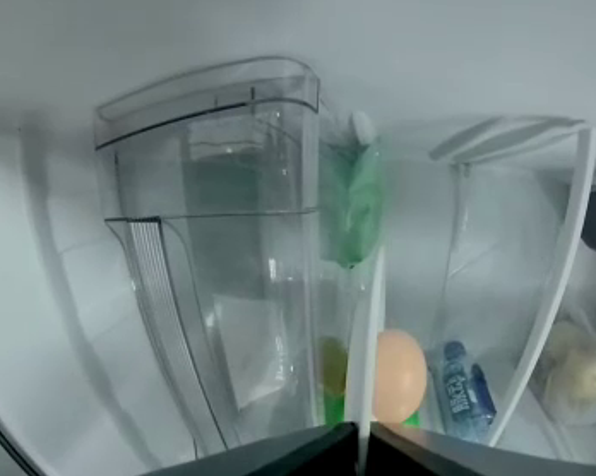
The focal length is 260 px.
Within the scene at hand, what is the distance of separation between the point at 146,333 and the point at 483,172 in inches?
18.55

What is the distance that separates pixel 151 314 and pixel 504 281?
498 mm

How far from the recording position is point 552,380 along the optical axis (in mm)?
252

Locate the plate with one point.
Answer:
(369,309)

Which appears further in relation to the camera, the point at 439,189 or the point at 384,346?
the point at 439,189

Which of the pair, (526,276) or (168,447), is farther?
(526,276)

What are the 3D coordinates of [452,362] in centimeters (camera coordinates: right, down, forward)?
(25.2, 20.2, 34.2)

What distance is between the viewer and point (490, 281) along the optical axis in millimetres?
366

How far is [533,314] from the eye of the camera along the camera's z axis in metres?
0.344

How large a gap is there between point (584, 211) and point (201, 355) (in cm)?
27.0

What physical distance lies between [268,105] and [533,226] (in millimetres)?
450

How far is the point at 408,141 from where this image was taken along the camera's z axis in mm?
271

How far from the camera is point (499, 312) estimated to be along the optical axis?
36.8 cm

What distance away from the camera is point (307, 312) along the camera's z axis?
0.495ft

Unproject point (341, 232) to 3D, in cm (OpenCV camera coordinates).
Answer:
(5.1, -0.8, 30.5)

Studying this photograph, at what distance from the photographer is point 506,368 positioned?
36.2 cm

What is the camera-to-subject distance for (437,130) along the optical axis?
0.212m

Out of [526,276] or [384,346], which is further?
[526,276]

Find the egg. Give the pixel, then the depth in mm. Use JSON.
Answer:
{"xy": [399, 375], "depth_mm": 117}
